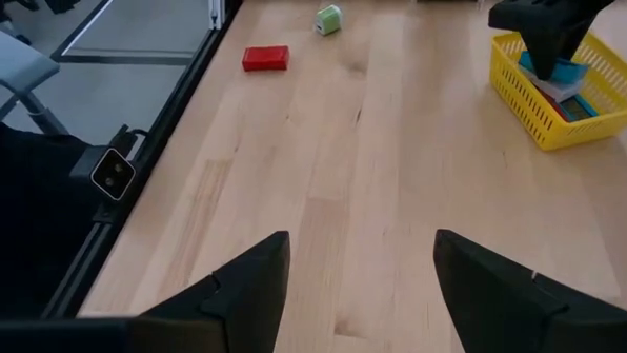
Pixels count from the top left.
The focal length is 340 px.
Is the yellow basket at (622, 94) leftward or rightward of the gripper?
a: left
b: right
b
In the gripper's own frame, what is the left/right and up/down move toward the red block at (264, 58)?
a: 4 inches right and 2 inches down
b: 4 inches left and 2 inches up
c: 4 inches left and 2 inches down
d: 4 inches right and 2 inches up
b
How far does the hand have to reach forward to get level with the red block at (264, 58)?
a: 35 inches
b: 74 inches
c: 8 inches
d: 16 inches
d
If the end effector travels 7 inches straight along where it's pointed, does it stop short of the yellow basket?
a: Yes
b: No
a
